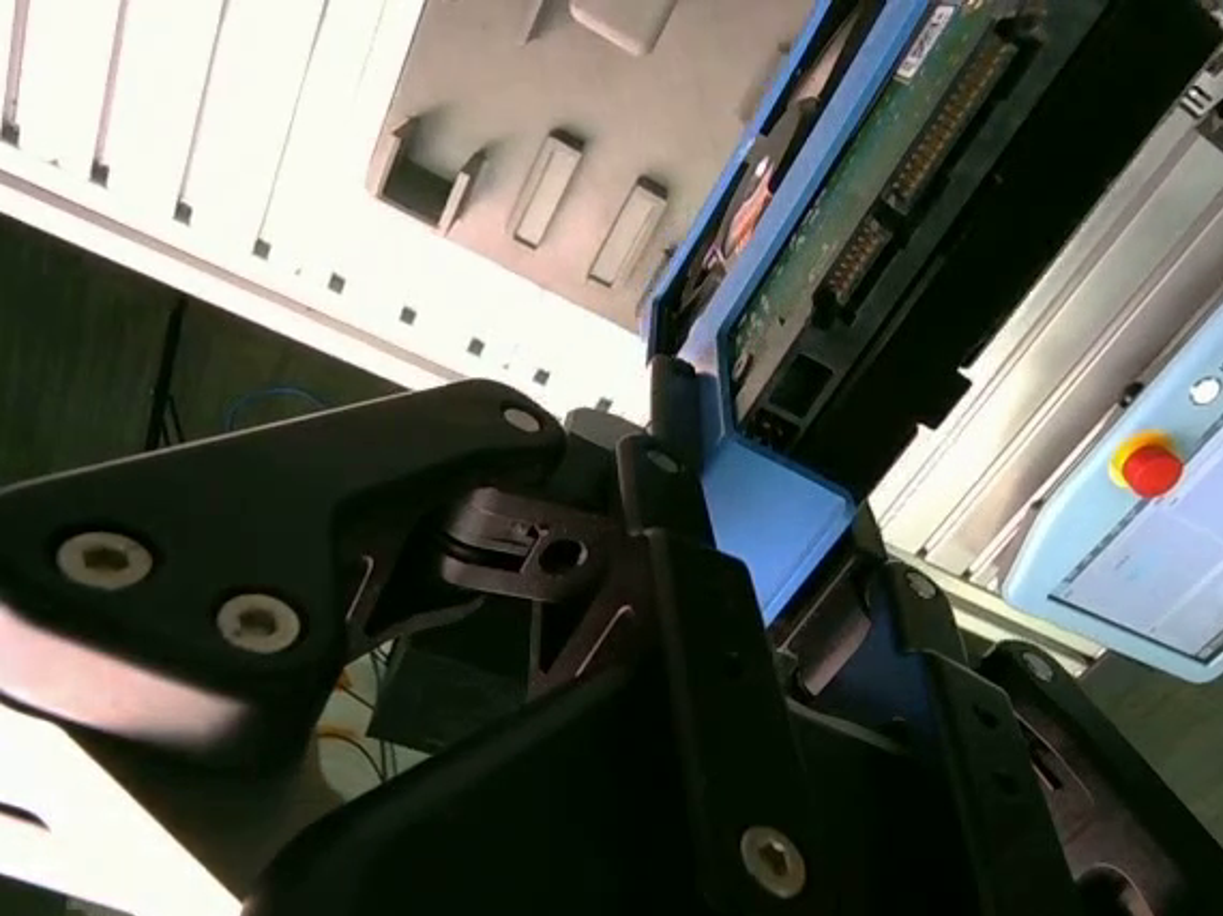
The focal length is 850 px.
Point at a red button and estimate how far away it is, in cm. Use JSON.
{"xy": [1151, 470], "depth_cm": 46.9}
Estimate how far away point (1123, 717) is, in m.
1.91
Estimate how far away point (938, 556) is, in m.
0.57
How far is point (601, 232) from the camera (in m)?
0.44
